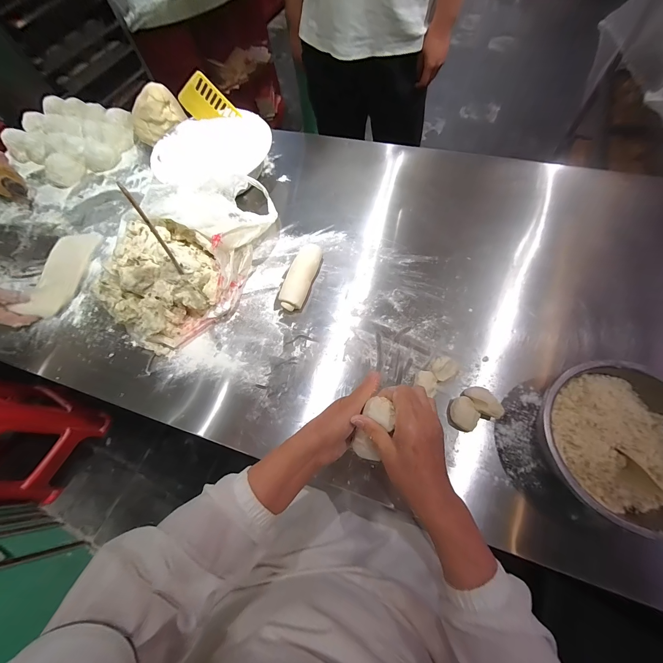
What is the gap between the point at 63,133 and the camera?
0.739 meters

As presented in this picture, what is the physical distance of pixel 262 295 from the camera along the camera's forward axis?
0.576 meters

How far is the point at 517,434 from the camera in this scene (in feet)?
1.451

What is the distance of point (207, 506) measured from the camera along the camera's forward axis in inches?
12.59

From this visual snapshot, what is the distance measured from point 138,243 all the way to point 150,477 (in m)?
1.050

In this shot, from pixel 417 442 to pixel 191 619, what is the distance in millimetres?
283

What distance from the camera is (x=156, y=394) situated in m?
0.508

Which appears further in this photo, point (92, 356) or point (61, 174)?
point (61, 174)

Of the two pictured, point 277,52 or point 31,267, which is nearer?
point 31,267

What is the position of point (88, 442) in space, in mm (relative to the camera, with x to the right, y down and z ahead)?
(-997, 455, 1175)

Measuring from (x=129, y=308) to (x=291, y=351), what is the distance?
0.300 metres

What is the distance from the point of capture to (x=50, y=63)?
1073 millimetres

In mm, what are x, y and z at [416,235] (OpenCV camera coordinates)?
(520, -587, 1747)

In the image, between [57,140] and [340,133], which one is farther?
[340,133]

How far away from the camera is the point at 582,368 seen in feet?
1.299

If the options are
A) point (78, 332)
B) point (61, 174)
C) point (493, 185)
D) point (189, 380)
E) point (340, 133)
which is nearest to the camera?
point (189, 380)

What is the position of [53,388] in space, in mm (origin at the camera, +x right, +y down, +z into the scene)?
(-1045, 213, 1075)

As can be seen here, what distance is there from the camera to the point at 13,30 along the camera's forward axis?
3.159 feet

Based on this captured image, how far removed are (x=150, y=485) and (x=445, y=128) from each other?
8.564 ft

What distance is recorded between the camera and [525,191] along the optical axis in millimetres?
1356

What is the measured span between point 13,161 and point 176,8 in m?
1.109

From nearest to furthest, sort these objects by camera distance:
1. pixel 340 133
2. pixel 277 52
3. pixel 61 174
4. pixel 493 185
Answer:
1. pixel 61 174
2. pixel 340 133
3. pixel 493 185
4. pixel 277 52

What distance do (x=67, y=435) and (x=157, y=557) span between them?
1215 mm
